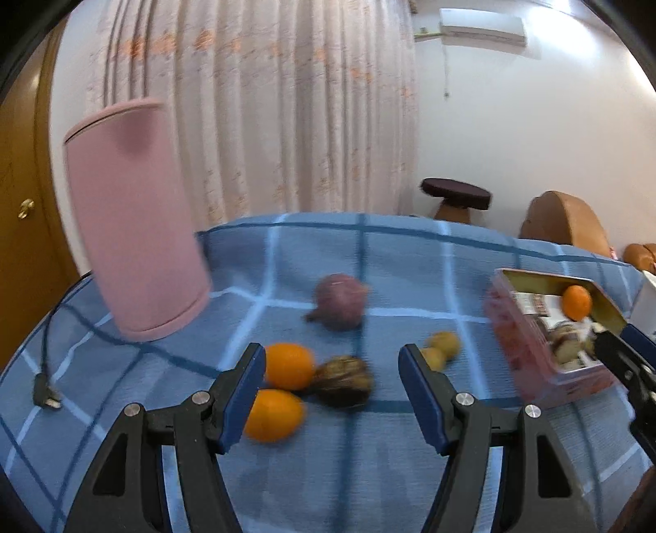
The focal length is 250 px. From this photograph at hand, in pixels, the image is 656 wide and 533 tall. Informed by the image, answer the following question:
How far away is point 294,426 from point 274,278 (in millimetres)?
183

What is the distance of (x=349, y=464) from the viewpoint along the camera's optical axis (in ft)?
0.41

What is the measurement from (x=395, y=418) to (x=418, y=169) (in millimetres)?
2602

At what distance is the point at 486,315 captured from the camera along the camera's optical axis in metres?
0.24

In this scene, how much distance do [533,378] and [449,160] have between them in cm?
250.9

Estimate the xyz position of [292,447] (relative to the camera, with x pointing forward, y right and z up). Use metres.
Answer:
(0.135, -0.024, -0.106)

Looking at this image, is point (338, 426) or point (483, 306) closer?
point (338, 426)

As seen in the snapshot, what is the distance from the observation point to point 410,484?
0.361ft

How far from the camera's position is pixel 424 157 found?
217.9 centimetres

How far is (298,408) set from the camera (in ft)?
0.47

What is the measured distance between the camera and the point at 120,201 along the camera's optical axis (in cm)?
14.6

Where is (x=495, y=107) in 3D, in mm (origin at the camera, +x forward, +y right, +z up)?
(1502, 1496, 1590)

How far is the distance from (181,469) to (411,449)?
14.1 cm

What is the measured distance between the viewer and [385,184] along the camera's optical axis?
1930mm

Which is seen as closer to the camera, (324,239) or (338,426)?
(338,426)

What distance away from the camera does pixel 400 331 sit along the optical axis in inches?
8.86

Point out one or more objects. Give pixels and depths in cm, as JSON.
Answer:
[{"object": "purple round fruit", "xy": [340, 301], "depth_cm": 20.5}, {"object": "tall pink cylinder", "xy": [135, 230], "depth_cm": 16.6}, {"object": "dark brown striped fruit", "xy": [345, 378], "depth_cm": 15.7}]

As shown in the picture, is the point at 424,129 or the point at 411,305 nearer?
the point at 411,305
